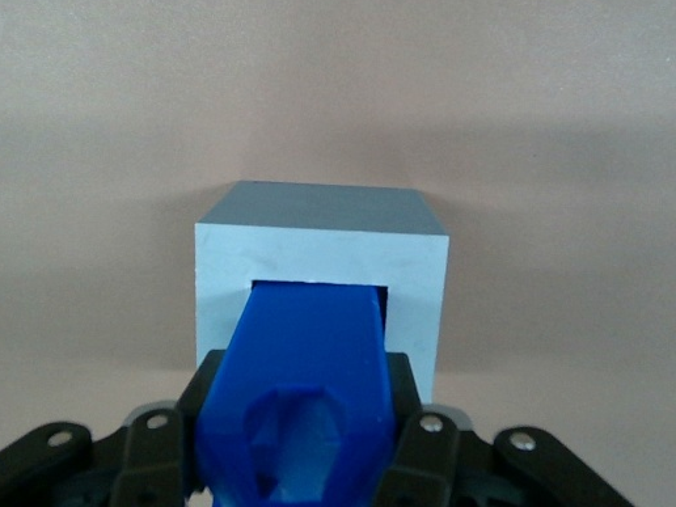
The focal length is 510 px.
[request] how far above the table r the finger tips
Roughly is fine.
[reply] I'd estimate 11 centimeters.
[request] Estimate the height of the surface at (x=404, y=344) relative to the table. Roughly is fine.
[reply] Its height is 8 centimeters.
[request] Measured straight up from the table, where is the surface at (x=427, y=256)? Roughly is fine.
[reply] Its height is 8 centimeters.
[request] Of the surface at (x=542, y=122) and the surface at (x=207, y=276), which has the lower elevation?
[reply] The surface at (x=542, y=122) is lower.
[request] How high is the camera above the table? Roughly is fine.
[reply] It's 25 centimeters up.
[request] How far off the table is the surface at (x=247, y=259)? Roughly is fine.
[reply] It's 8 centimeters up.
